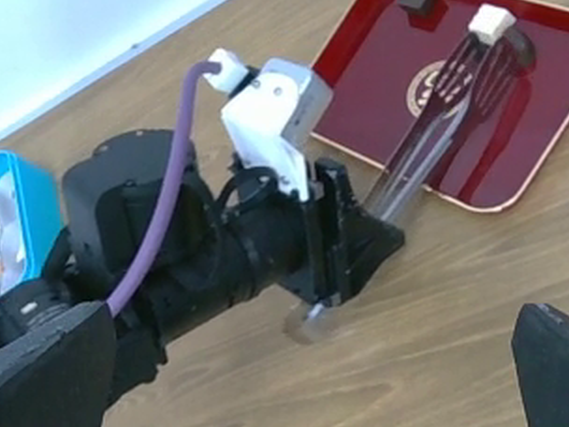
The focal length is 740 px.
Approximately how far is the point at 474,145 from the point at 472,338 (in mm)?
136

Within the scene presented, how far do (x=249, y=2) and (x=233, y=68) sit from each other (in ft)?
1.080

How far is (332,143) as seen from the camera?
568 mm

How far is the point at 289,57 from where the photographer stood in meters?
0.665

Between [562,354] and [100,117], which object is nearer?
[562,354]

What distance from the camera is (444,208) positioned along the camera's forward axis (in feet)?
1.718

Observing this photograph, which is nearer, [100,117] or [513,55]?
[513,55]

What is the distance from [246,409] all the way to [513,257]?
0.235 metres

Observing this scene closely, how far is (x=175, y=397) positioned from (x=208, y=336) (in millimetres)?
59

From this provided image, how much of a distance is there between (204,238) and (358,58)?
9.88 inches

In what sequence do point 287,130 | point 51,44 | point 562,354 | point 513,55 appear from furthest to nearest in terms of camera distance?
point 51,44 → point 513,55 → point 287,130 → point 562,354

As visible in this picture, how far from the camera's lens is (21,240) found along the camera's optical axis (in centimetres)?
64.4

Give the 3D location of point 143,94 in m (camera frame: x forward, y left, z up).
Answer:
(0.779, 0.145, 0.125)

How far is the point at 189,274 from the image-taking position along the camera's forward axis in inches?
15.77

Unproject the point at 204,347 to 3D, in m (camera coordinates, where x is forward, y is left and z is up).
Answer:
(0.603, 0.065, -0.110)

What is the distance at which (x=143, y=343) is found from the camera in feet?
1.243

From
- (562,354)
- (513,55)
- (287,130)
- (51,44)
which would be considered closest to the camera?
(562,354)

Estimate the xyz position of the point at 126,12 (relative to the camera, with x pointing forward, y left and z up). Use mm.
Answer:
(771, 160, 207)

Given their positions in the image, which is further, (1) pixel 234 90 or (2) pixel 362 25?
(2) pixel 362 25

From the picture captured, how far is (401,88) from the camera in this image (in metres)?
0.553

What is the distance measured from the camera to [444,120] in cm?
51.8

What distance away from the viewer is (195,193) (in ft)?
1.254

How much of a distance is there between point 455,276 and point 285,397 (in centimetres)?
15.9
